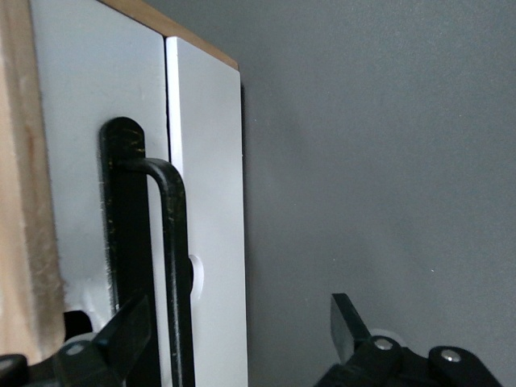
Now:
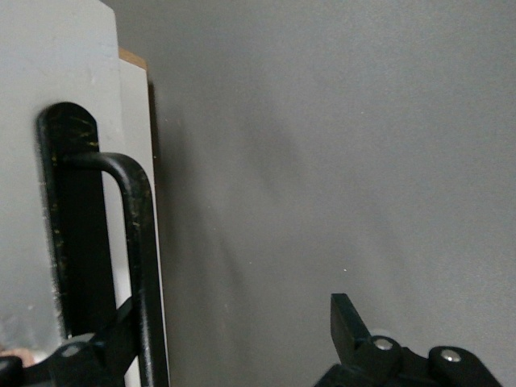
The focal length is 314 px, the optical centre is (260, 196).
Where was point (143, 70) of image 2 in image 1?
[238, 72]
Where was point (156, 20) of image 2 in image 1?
[249, 24]
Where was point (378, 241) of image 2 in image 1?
[469, 245]
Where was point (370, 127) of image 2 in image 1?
[467, 131]
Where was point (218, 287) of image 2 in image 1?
[299, 282]
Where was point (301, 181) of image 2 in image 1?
[390, 182]
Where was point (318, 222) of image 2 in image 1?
[406, 223]
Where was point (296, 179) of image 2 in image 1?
[385, 180]
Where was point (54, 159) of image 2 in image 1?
moved
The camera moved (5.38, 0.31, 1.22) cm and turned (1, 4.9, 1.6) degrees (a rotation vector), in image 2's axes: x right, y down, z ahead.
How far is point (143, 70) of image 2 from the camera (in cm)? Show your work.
Same point in image 1: (238, 72)
Lens distortion: small
Without the rotation = (238, 72) rotated by (-1, -4.9, -1.6) degrees = (208, 78)
Parallax in x = 208 - 143 = 65 px
Pixels from centre = 208 - 260 = -52 px
Depth = (focal length · move right - pixels from centre · move ahead) / parallax = (314 · 5.38 - (-52) · 1.22) / 65 = (1689.32 - (-63.44)) / 65 = 1752.76 / 65 = 27.0 cm
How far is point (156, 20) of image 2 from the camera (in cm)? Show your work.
Same point in image 1: (249, 24)
Lens distortion: small
Without the rotation = (249, 24) rotated by (-1, -4.9, -1.6) degrees = (217, 31)
Parallax in x = 217 - 156 = 61 px
Pixels from centre = 217 - 260 = -43 px
Depth = (focal length · move right - pixels from centre · move ahead) / parallax = (314 · 5.38 - (-43) · 1.22) / 61 = (1689.32 - (-52.46)) / 61 = 1741.78 / 61 = 28.6 cm
